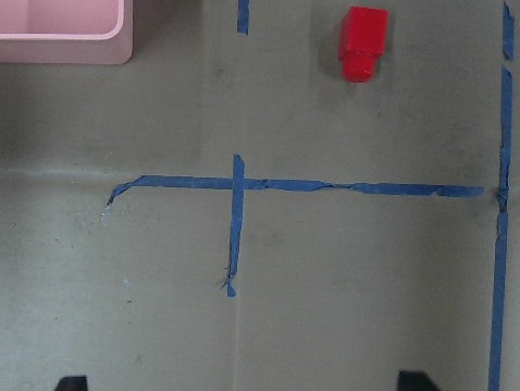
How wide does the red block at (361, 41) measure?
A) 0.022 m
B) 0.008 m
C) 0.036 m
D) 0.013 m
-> C
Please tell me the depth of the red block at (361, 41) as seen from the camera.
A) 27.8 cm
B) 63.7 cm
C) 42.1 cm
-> C
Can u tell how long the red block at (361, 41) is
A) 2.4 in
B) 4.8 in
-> A
